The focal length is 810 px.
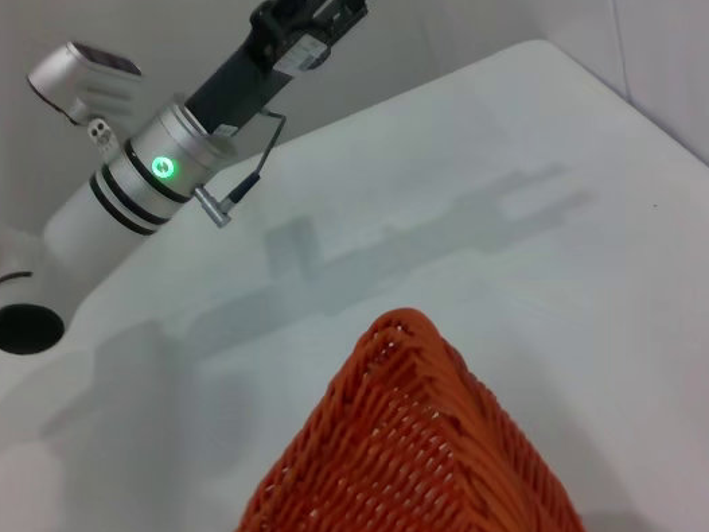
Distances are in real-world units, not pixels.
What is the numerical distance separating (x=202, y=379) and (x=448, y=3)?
607 mm

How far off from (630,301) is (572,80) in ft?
0.964

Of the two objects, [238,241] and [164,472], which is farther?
[238,241]

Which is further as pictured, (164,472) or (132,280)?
(132,280)

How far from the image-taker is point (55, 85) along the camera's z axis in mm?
508

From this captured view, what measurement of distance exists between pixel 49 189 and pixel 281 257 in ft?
1.390

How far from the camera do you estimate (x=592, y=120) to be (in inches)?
26.92

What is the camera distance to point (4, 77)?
0.897 metres

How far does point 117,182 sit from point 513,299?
27.6 centimetres

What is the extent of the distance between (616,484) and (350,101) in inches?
29.11

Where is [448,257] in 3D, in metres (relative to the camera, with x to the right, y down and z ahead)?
(0.071, -0.006, 0.617)

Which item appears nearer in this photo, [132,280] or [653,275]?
[653,275]

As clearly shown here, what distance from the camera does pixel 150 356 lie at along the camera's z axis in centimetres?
67.1

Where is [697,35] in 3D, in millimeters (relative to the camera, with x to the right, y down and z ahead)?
(218, -147, 530)

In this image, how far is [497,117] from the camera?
2.436 feet

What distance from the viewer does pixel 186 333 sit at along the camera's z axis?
2.218ft

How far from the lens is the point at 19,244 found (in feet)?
1.775

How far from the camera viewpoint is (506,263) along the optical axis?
0.589 metres

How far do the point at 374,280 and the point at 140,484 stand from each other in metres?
0.226

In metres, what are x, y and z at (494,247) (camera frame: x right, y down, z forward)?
(0.104, -0.014, 0.607)

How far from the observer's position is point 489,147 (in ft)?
2.330
